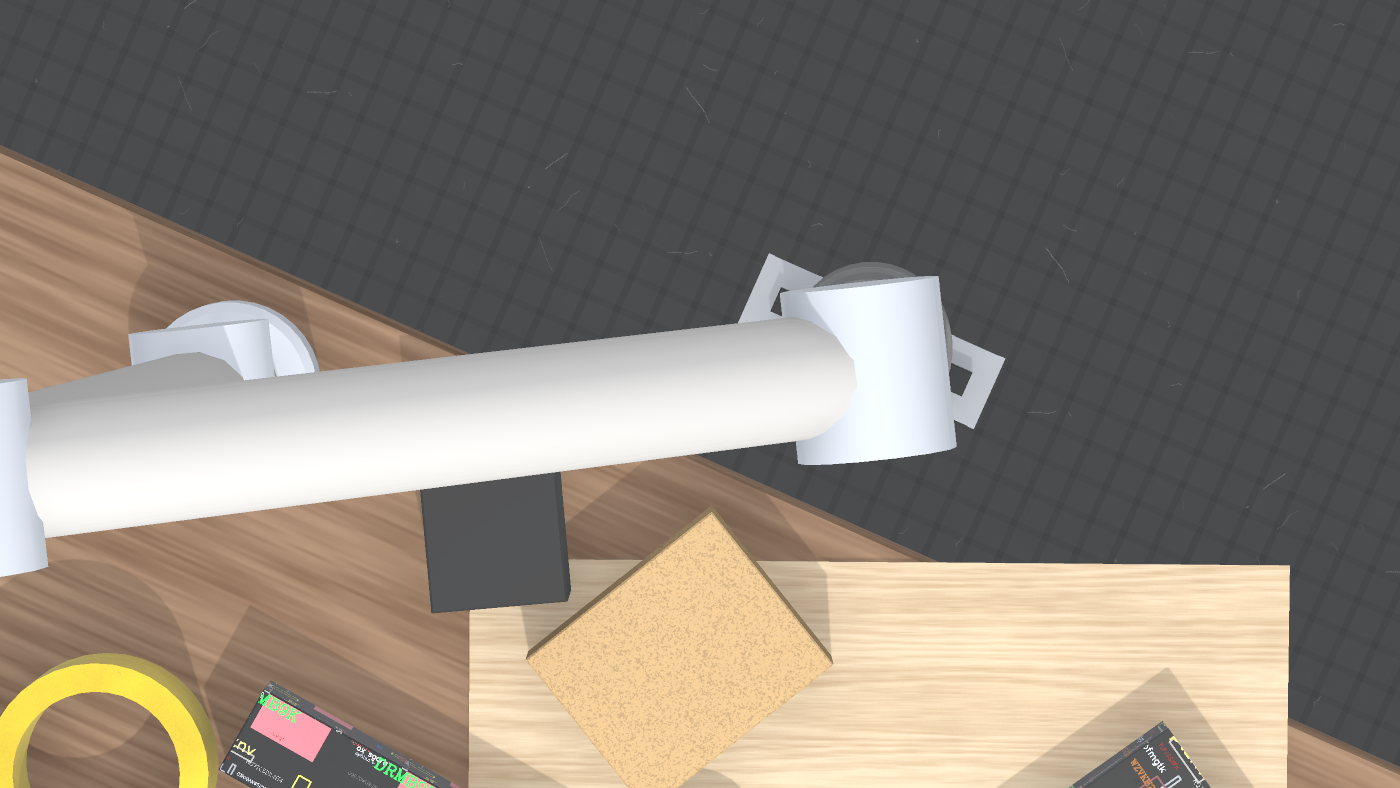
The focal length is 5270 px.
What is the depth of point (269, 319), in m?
2.393
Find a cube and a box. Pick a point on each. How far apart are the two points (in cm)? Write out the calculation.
Cube: pixel (496, 543), depth ≈ 236.8 cm
Box: pixel (679, 657), depth ≈ 238.9 cm
Gap in the image plane ≈ 9.7 cm
Depth gap = 238.9 − 236.8 = 2.1 cm
Straight-line distance = √(gap in the image plane² + depth gap²) = √(9.7² + 2.1²) = 9.9 cm
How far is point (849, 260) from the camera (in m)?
3.285
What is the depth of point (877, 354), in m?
1.998
